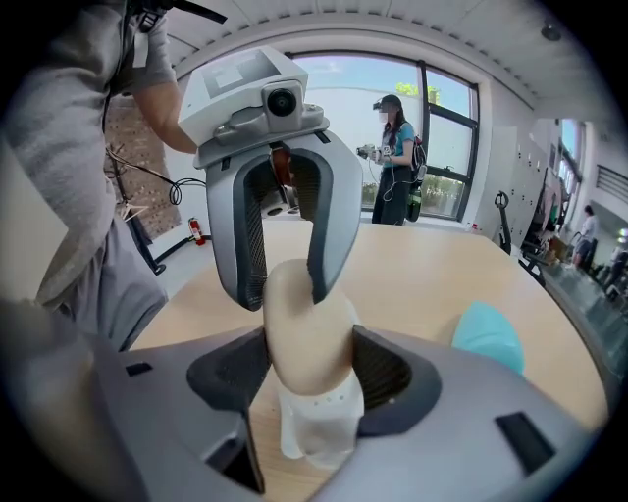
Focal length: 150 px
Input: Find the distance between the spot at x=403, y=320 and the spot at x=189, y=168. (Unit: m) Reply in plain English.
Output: The vector from the spot at x=403, y=320 to the spot at x=189, y=168 has a length of 3.052 m.
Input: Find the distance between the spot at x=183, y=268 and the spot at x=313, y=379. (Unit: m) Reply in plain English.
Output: The vector from the spot at x=183, y=268 to the spot at x=313, y=379 has a length of 2.403 m.
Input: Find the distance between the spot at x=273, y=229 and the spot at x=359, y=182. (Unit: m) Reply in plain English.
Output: The vector from the spot at x=273, y=229 to the spot at x=359, y=182 has a length of 0.417 m.
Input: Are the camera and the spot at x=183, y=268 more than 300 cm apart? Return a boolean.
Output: False
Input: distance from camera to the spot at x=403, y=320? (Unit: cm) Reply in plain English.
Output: From the viewpoint of this photo, the spot at x=403, y=320 is 19.2 cm away.
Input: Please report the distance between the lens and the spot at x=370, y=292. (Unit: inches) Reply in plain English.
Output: From where the picture was taken, the spot at x=370, y=292 is about 9.6 in away.
